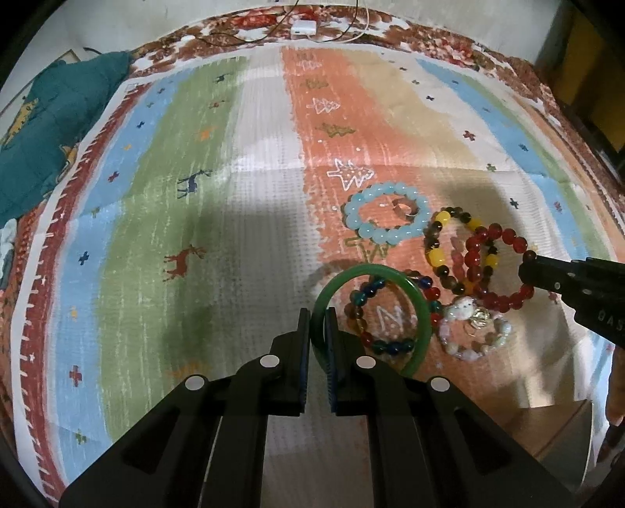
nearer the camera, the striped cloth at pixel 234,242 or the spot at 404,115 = striped cloth at pixel 234,242
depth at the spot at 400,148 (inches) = 8.9
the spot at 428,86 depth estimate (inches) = 12.7
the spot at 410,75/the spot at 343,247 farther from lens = spot at 410,75
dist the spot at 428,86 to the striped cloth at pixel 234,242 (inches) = 17.0
